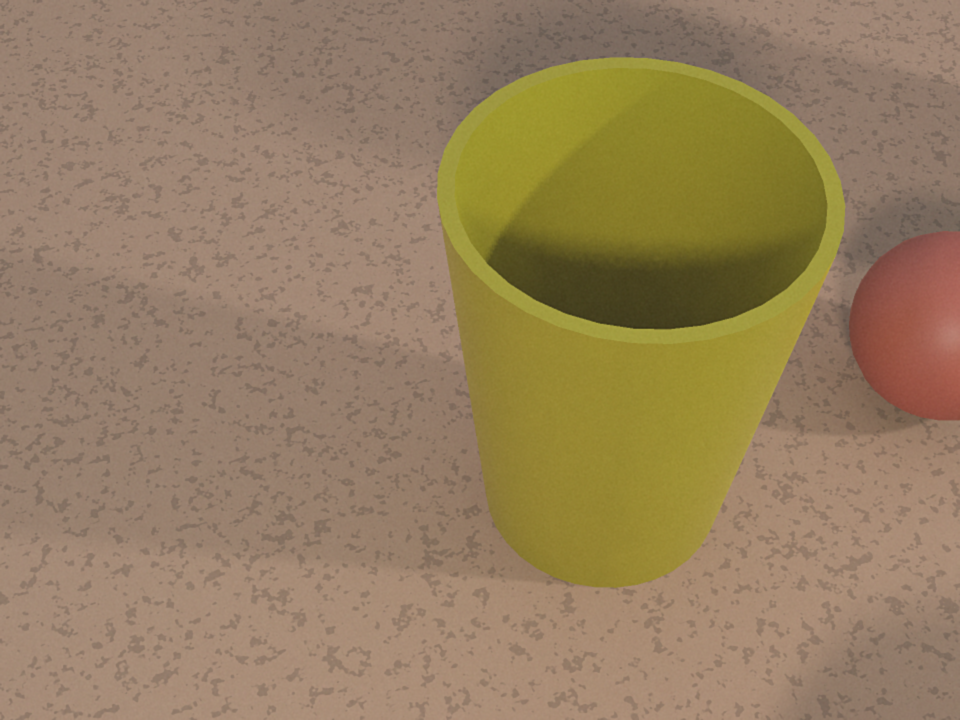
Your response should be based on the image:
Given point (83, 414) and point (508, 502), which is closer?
point (508, 502)

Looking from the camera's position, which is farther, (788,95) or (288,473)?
(788,95)

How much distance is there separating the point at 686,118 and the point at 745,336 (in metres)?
0.060

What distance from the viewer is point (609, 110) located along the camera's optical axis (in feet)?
1.015

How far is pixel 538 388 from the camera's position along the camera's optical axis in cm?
28.1

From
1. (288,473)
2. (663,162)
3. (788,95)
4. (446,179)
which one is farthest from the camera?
(788,95)

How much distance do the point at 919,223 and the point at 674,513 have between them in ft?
0.428

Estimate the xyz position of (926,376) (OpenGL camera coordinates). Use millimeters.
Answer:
(91, -3, -340)

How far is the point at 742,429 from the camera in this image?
0.978 ft

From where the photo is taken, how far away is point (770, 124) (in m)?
0.297

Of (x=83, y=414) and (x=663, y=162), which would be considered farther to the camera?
(x=83, y=414)

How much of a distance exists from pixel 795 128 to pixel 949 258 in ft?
0.212

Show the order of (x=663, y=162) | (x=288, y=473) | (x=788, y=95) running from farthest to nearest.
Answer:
(x=788, y=95) → (x=288, y=473) → (x=663, y=162)

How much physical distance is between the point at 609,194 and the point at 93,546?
126 millimetres

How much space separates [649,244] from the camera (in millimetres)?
330

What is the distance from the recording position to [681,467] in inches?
11.68

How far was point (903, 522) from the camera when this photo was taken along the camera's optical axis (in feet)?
1.136

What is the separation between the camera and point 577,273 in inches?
13.20

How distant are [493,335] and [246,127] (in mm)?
163

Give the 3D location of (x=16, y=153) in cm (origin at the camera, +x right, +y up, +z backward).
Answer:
(-11.5, 5.1, -41.2)

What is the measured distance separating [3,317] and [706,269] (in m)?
0.161

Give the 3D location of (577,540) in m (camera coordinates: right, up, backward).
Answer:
(0.019, -0.035, -0.319)

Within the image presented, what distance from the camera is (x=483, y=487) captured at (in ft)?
1.147
